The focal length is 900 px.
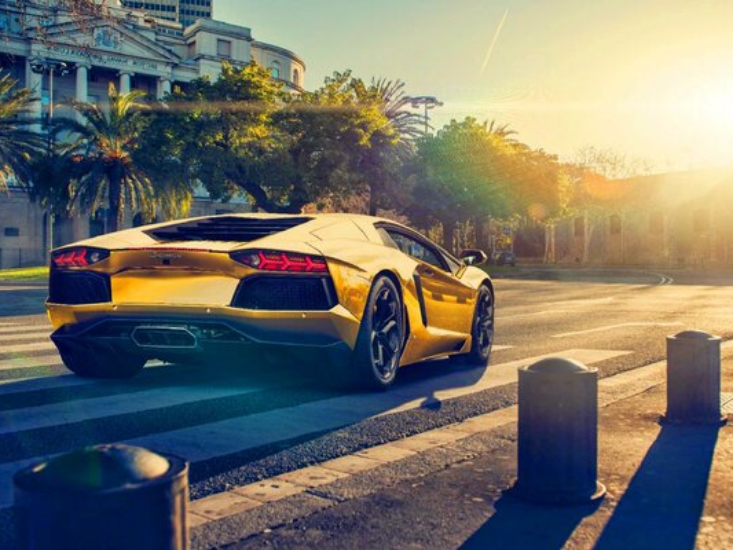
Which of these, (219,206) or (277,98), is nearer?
(277,98)

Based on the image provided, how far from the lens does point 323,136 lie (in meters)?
39.5

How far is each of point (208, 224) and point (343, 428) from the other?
2138 mm

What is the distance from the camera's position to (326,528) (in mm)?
3318

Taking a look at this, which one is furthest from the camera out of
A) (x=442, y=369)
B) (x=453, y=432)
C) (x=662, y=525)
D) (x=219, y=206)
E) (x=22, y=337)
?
(x=219, y=206)

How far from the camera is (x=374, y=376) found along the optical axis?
20.3 feet

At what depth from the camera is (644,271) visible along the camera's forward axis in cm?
4878

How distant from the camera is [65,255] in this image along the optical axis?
6.22m

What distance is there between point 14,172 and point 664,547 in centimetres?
4284

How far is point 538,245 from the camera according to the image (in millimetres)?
75221

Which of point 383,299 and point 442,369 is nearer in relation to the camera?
point 383,299

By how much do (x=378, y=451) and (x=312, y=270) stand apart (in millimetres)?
1568

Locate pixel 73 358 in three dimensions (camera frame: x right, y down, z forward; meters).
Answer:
(-2.16, 0.61, 6.62)

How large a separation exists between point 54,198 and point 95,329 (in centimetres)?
3729

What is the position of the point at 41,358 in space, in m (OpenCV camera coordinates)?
(-2.93, 0.75, 8.09)

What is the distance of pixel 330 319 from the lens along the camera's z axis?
5.75 meters

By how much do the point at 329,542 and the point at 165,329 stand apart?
116 inches

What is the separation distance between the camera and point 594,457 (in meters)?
3.85

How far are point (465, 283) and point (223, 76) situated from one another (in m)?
32.9

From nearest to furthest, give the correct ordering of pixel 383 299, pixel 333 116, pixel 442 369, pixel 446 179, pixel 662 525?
pixel 662 525 → pixel 383 299 → pixel 442 369 → pixel 333 116 → pixel 446 179

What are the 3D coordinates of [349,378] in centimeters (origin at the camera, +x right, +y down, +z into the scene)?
(-11, 71, 614)

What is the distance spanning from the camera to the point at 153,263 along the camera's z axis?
592cm

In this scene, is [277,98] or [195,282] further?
[277,98]
